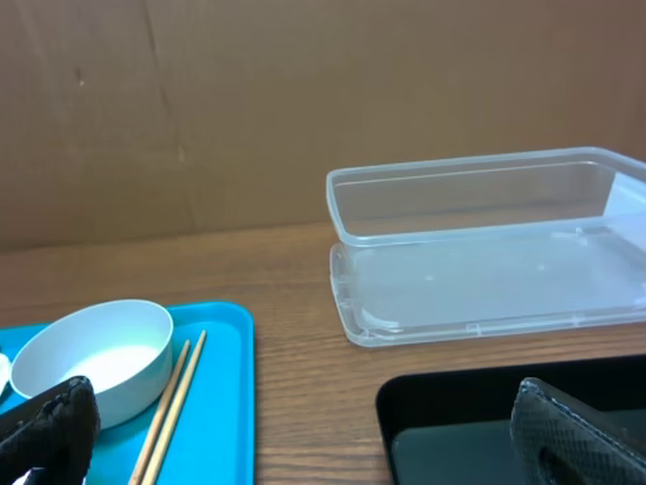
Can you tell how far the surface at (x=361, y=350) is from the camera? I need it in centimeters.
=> The depth is 38.9 centimeters.
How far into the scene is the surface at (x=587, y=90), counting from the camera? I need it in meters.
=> That's 0.595 meters.
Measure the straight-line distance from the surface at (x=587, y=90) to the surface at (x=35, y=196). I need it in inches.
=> I get 30.6 inches.
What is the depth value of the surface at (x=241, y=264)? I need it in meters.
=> It's roughly 0.547 meters from the lens.
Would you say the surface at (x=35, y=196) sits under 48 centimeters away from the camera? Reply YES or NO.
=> NO
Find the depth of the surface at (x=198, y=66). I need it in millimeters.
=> It's about 541 millimeters away.
